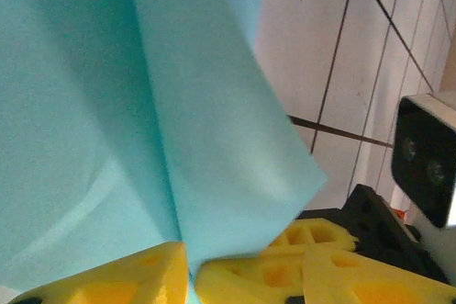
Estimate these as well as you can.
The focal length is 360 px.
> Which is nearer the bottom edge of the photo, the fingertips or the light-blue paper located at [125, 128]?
The fingertips.
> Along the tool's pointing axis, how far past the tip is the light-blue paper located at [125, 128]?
Approximately 2.6 cm.
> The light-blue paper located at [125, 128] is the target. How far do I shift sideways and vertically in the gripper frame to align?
Left 3.5 cm, up 2.5 cm.
